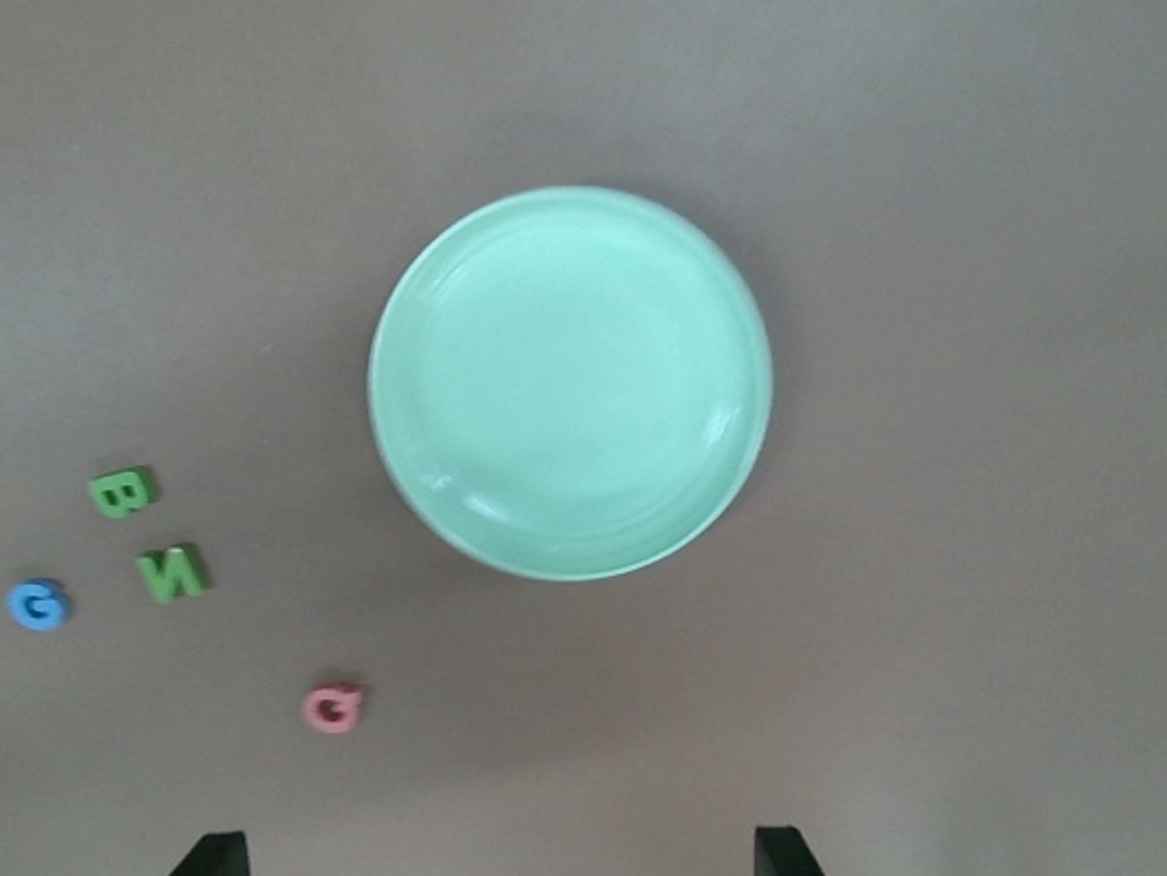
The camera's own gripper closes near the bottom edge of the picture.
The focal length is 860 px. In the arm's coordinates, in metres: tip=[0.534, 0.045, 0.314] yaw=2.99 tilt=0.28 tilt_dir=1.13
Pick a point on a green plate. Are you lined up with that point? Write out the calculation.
Green plate: at (570, 385)
Spot straight below the gripper: (579, 424)
Error right in the picture ≈ -0.004 m
Error up in the picture ≈ 0.021 m
Picture right, in the arm's axes = (cos(yaw), sin(yaw)) = (cos(2.99), sin(2.99)) = (-0.989, 0.151)
Picture up, in the arm's axes = (-sin(yaw), cos(yaw)) = (-0.151, -0.989)
Move = error right × picture right + error up × picture up = -0.004 × (-0.989, 0.151) + 0.021 × (-0.151, -0.989) = (0.001, -0.021) m
Target = tip + move = (0.534, 0.045) + (0.001, -0.021) = (0.535, 0.024) m
Distance to move = √(0.001² + (-0.021)²) = 0.021 m
Lined up (within 0.02 m)? 0.021 ≥ 0.02, so no
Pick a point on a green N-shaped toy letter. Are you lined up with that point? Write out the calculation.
Green N-shaped toy letter: at (173, 572)
Spot straight below the gripper: (579, 424)
Error right in the picture ≈ -0.238 m
Error up in the picture ≈ -0.089 m
Picture right, in the arm's axes = (cos(yaw), sin(yaw)) = (cos(2.99), sin(2.99)) = (-0.989, 0.151)
Picture up, in the arm's axes = (-sin(yaw), cos(yaw)) = (-0.151, -0.989)
Move = error right × picture right + error up × picture up = -0.238 × (-0.989, 0.151) + (-0.089) × (-0.151, -0.989) = (0.249, 0.052) m
Target = tip + move = (0.534, 0.045) + (0.249, 0.052) = (0.783, 0.097) m
Distance to move = √(0.249² + 0.052²) = 0.254 m
Lined up (within 0.02 m)? 0.254 ≥ 0.02, so no
